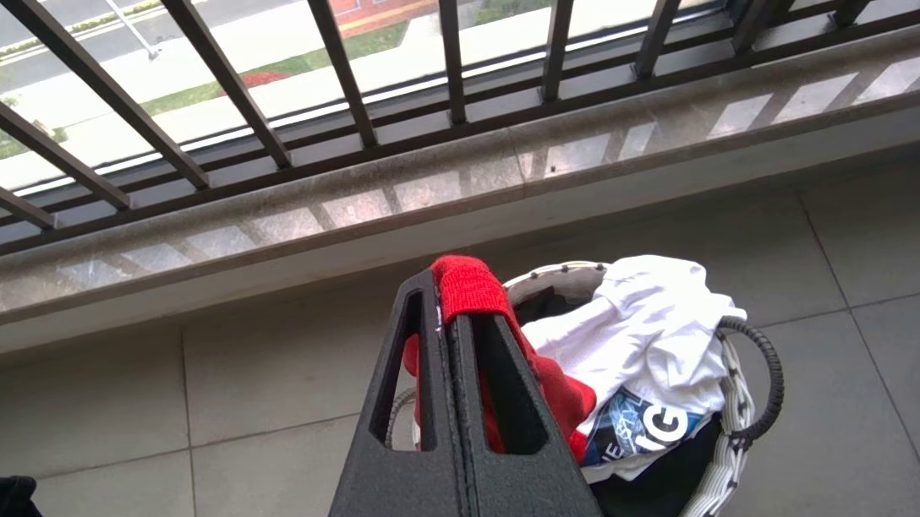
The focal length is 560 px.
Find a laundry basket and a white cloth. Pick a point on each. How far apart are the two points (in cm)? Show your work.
Laundry basket: at (581, 280), depth ≈ 77.7 cm
White cloth: at (633, 345), depth ≈ 69.0 cm
Offset across the image ≈ 9.3 cm
Depth offset = 77.7 - 69.0 = 8.7 cm
Distance = sqrt(offset across the image^2 + depth offset^2) = sqrt(9.3^2 + 8.7^2) = 12.7 cm
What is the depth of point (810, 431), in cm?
95.8
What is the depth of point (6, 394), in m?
1.17
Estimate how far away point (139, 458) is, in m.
1.11
